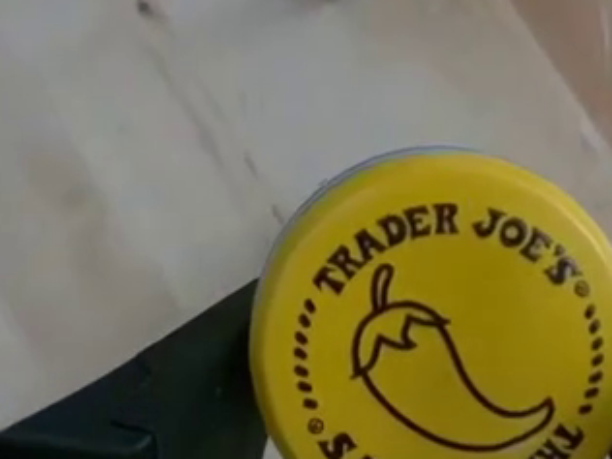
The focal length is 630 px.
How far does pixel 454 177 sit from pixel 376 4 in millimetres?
127

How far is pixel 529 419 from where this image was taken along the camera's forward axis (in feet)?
0.243

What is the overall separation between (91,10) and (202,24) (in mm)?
34

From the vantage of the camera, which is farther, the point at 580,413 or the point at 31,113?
the point at 31,113

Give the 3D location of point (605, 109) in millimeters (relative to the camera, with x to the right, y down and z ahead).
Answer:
(88, -35, 174)

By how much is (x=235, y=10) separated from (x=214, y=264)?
7.6 cm

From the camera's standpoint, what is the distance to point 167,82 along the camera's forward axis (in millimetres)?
192

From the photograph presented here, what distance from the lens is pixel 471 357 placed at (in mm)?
74

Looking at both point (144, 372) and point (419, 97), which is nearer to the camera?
point (144, 372)

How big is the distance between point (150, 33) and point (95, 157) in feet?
0.134

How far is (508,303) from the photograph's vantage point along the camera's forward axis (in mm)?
73

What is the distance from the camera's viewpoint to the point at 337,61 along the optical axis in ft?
0.605

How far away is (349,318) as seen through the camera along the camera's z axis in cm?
7.5

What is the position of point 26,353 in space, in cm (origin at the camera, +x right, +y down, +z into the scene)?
(-8.4, 3.7, 20.0)

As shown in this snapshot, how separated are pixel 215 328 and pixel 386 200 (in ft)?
0.096

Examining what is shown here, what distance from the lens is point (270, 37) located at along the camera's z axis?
18.7 cm

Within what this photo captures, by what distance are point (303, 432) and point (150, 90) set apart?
14.1 centimetres

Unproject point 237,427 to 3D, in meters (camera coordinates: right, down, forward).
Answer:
(-0.008, 0.025, 0.082)

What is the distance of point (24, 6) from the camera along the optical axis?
197mm

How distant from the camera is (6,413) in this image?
0.201m

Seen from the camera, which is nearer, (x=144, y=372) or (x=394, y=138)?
(x=144, y=372)
